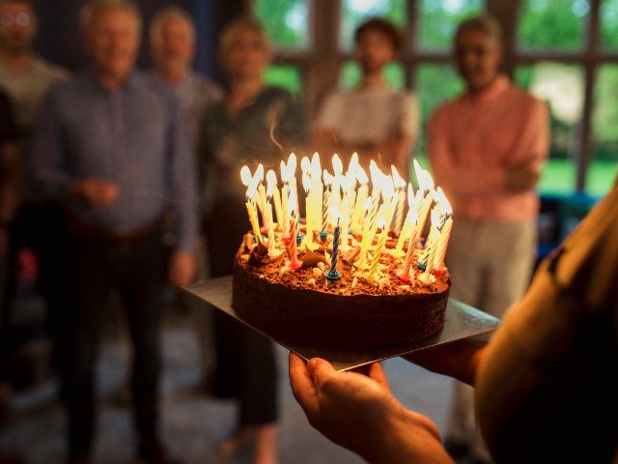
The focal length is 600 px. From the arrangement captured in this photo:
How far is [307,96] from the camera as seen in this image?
504 cm

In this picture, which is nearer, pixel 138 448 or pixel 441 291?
pixel 441 291

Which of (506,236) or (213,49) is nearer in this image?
(506,236)

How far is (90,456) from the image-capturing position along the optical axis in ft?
8.47

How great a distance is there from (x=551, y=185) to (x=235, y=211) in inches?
132

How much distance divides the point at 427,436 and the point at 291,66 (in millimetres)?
4598

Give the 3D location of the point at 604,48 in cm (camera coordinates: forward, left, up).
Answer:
(447, -221, 137)

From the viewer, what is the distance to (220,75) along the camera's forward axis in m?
4.78

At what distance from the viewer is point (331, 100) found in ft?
10.1

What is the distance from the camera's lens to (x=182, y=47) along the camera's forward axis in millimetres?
3116

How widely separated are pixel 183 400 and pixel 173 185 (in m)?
1.28

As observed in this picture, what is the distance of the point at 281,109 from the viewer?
2324 mm

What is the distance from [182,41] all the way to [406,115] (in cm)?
122

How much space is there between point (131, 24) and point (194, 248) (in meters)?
0.94

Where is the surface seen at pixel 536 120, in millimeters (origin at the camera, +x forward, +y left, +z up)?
(2411, -919, 450)

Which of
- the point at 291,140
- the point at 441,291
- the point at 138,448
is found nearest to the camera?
the point at 441,291

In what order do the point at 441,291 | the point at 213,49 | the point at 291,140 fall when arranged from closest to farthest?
the point at 441,291
the point at 291,140
the point at 213,49

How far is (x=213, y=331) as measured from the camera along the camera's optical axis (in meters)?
3.25

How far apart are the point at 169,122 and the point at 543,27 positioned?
3315 millimetres

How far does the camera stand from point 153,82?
2.60m

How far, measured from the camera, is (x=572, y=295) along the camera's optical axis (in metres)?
0.56

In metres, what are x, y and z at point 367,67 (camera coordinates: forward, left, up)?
(2.93, -0.29, 0.81)
